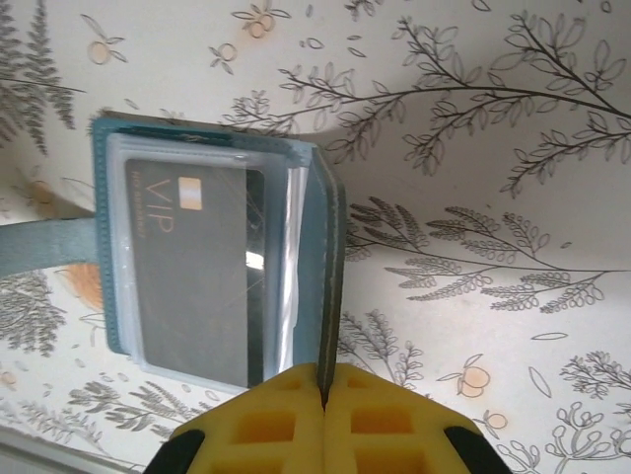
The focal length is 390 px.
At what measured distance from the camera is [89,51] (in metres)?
0.143

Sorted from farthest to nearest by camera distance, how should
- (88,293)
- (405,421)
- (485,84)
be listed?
(88,293) → (485,84) → (405,421)

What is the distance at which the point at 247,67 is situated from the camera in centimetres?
13.1

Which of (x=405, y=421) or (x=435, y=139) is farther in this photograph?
(x=435, y=139)

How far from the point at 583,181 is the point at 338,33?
8.9 centimetres

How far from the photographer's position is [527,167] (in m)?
0.119

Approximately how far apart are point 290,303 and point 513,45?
0.106 m

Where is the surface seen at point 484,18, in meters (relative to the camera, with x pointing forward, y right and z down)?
(0.111, 0.049, -0.064)

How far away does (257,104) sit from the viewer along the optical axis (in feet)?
0.439

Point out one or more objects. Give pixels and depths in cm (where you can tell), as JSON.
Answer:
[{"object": "clear sleeve", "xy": [286, 247]}, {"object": "dark card", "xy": [197, 267], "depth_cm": 14.2}]

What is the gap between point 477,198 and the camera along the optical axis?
0.412 feet

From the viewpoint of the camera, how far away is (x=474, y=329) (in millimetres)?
138

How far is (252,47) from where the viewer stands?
0.129 m

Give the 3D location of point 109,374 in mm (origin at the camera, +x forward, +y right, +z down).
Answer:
(188, -103, 68)

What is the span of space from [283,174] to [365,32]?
5.1 centimetres

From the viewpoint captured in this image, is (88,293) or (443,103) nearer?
(443,103)

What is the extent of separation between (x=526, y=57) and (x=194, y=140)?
109 mm

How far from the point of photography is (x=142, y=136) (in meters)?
0.139
